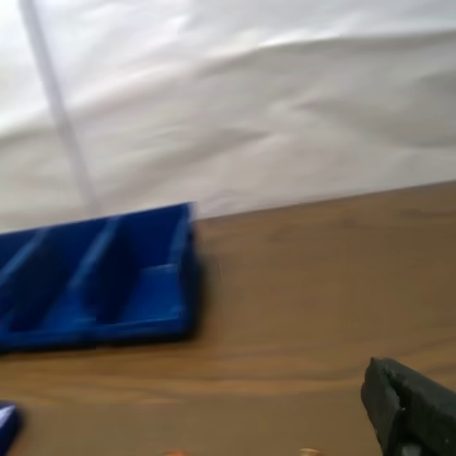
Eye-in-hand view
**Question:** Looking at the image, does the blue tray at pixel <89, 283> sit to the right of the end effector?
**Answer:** no

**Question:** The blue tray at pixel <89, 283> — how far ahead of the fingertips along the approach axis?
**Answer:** 26.0 centimeters

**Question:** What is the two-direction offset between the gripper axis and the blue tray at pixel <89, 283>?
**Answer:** 8.9 centimeters left; 16.3 centimeters down

